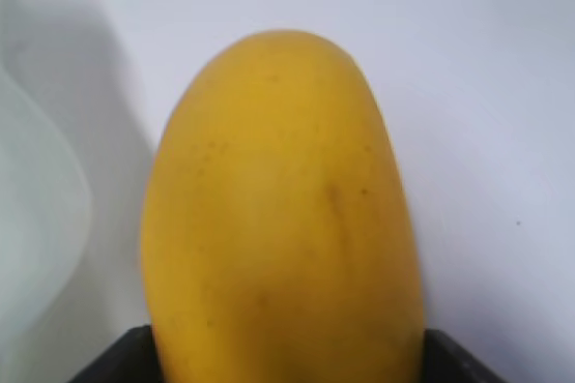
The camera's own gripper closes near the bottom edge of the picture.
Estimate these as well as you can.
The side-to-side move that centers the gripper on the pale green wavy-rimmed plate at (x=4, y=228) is 9.1 cm left.
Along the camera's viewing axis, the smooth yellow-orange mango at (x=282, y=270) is 8.4 cm out.
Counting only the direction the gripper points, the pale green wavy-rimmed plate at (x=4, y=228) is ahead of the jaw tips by 5.5 cm.
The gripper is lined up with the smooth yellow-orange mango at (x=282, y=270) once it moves 0.1 cm left and 3.7 cm up.
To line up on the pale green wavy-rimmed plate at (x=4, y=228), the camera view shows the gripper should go up.
